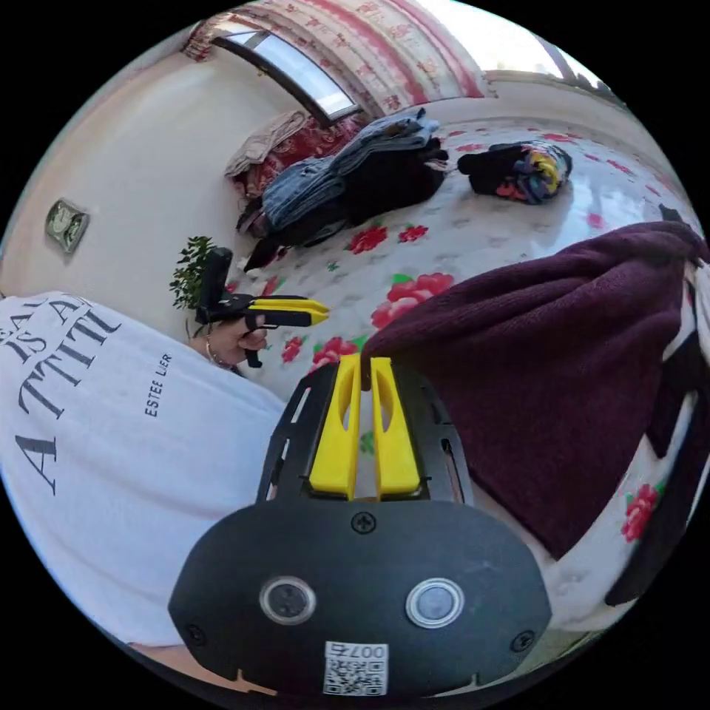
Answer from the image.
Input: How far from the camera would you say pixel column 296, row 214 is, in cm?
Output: 64.5 cm
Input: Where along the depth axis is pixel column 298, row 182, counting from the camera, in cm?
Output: 60.4 cm
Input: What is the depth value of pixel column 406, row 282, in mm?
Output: 435 mm
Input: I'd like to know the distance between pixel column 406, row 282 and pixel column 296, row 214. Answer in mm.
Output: 537 mm
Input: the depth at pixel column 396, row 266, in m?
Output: 0.477 m
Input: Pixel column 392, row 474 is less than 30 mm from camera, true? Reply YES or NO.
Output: NO
